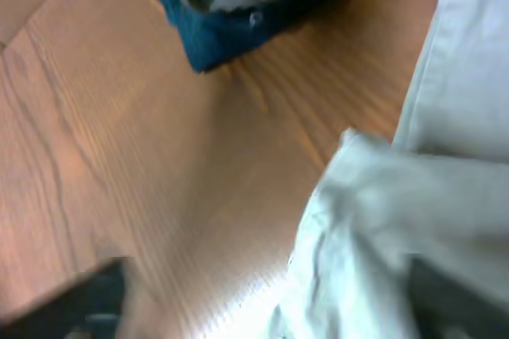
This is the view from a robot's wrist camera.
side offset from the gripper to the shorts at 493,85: Right 6in
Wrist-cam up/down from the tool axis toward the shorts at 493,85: Up
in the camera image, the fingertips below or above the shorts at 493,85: Below
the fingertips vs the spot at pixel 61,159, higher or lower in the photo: Lower
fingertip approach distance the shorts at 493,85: 5in
